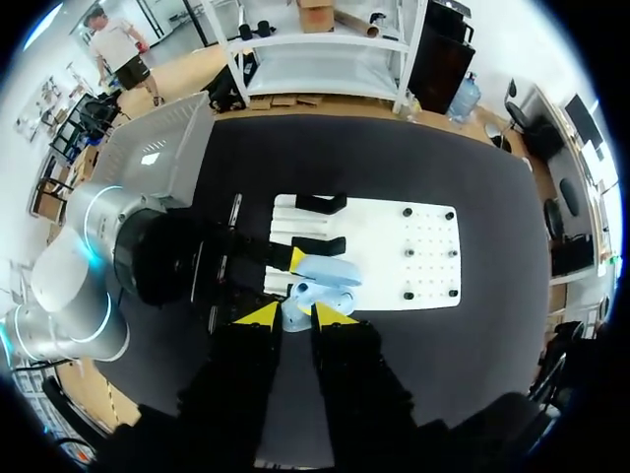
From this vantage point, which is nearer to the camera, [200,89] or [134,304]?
[134,304]

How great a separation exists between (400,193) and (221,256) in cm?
27.1

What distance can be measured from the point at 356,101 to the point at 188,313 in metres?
1.632

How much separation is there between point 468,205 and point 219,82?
186.6 cm

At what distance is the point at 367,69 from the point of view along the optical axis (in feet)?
4.075

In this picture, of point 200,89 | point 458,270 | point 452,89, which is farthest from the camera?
point 200,89

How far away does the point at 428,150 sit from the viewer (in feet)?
1.050

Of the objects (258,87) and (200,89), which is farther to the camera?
(200,89)

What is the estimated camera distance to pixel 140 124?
354mm

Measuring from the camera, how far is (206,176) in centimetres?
34.2

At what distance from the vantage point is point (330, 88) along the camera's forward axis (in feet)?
3.971

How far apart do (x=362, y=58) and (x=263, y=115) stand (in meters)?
1.626

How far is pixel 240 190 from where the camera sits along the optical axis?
1.066 ft

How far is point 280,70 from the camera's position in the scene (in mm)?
1313

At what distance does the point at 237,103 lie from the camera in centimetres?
135.6

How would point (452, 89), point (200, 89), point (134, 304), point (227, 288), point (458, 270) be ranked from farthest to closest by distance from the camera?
1. point (200, 89)
2. point (452, 89)
3. point (134, 304)
4. point (458, 270)
5. point (227, 288)

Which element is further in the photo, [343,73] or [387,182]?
[343,73]

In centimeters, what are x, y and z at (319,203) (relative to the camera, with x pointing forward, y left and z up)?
(28.0, -2.2, 3.5)

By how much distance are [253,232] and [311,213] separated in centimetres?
9.0

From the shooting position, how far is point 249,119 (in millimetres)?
375

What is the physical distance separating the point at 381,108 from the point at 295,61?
2.714 ft

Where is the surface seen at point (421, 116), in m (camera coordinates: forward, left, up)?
(1.247, -0.922, 0.876)

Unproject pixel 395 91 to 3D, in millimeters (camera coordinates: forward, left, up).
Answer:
(1154, -669, 1004)
